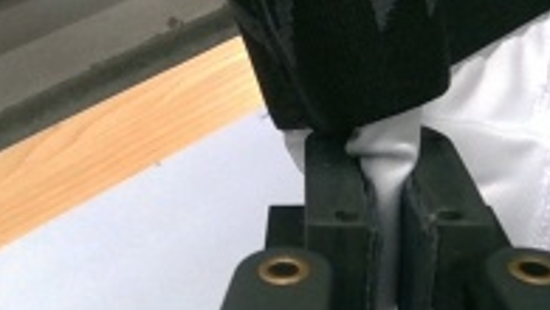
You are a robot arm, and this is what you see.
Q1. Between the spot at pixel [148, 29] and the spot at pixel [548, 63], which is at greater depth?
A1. spot at pixel [148, 29]

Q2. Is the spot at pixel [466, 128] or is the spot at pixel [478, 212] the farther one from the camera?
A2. spot at pixel [466, 128]

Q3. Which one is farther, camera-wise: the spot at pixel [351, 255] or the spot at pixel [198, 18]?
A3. spot at pixel [198, 18]

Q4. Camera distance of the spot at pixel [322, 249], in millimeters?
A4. 77

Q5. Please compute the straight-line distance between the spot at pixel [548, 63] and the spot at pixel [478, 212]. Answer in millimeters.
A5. 77

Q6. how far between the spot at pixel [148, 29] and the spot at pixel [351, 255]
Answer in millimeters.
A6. 1498

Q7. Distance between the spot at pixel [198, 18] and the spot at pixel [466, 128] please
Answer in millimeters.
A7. 1453

